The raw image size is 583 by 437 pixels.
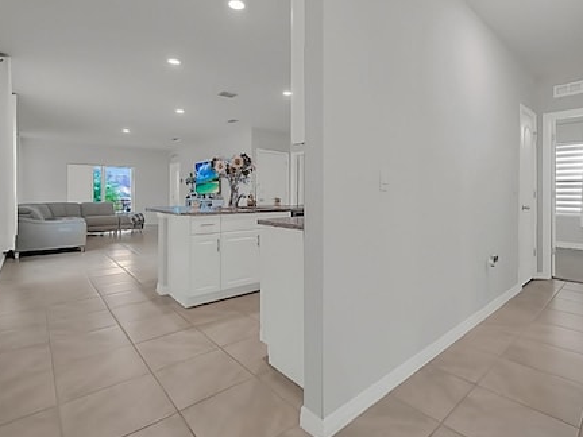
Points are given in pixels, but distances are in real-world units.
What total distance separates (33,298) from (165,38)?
119 inches

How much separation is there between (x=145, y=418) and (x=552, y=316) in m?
3.21

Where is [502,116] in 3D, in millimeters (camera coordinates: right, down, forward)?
(2075, -1001, 3031)

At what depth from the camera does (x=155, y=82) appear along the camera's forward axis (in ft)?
15.4

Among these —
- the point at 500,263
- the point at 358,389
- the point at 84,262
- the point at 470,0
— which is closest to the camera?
the point at 358,389

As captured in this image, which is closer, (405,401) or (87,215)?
(405,401)

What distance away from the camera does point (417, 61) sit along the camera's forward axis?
1.95 metres

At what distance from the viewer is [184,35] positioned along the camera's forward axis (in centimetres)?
322

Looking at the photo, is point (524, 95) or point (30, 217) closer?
point (524, 95)

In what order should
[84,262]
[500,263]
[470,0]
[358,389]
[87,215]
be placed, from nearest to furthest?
[358,389]
[470,0]
[500,263]
[84,262]
[87,215]

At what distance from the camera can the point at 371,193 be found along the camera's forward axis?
1.69 meters

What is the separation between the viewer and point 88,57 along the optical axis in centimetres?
381

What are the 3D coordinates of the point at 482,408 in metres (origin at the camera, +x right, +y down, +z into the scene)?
(0.98, 0.95, 1.68)

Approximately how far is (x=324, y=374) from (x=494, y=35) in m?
3.26

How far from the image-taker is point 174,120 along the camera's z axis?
7.02 meters

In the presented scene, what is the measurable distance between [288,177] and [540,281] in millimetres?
5604

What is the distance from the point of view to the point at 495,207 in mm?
2924

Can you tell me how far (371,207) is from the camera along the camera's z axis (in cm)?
170

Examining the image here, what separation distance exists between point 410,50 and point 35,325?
3.57 meters

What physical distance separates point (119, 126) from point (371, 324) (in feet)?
25.3

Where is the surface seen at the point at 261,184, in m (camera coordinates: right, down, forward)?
(-0.67, -0.83, 7.79)

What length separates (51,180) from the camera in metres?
10.1

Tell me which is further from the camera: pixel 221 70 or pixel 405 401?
pixel 221 70
